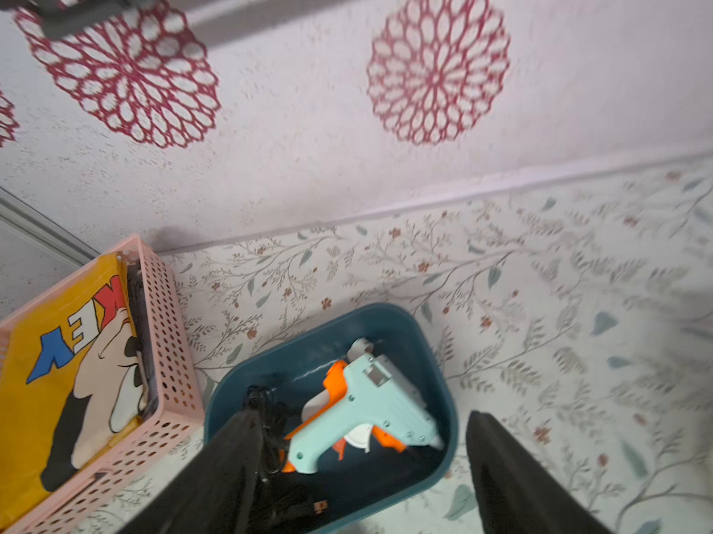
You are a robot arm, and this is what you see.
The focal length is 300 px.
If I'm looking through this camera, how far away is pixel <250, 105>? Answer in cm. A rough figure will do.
40
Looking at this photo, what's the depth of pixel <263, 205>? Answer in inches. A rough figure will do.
21
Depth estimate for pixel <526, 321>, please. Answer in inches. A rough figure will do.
14
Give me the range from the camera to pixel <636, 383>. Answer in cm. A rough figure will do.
29
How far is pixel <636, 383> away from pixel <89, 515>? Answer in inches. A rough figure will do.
25
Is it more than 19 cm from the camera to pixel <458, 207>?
Yes.
